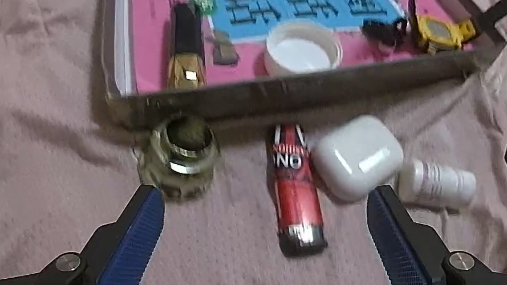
If a plate must go to the left of both the small white bottle at <437, 183> and the white lid in the image, which one must it go beside, the small white bottle at <437, 183> or the white lid?
Options: the white lid | the small white bottle

the white lid

Which direction should the yellow watch be pushed, toward the camera or away from the camera, so it ends up the same distance from the lens as the round jar?
Options: toward the camera | away from the camera

toward the camera

If a person looks straight into the lens, is the black-and-gold tube on their right side relative to the yellow watch?
Options: yes | no

yes

Trading the positions of the round jar and the small white bottle at <437, 183>, which of them, the round jar or the small white bottle at <437, 183>, moves to the right?
Options: the round jar | the small white bottle

the round jar

Which of the white lid or the round jar would a wiper moving downward from the image's top border reach sooner?
Options: the white lid | the round jar

the white lid

Which way does the yellow watch slide in the picture if it's pulled toward the black-and-gold tube, right or left?
Options: left | right

left

